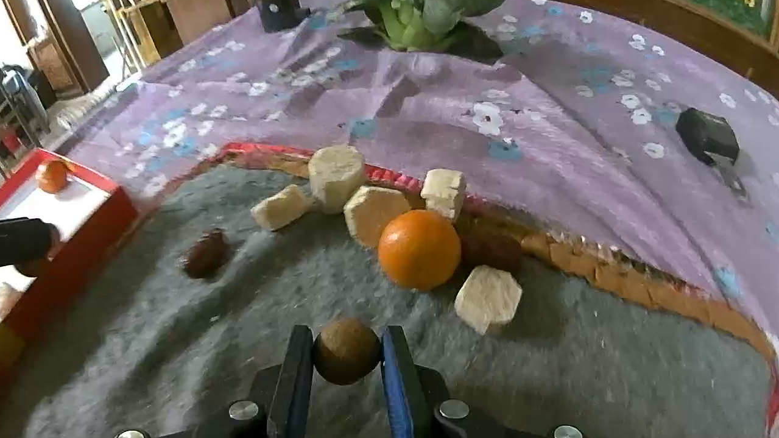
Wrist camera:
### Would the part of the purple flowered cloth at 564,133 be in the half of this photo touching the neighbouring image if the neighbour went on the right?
Yes

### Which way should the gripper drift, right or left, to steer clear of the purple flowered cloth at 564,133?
Left

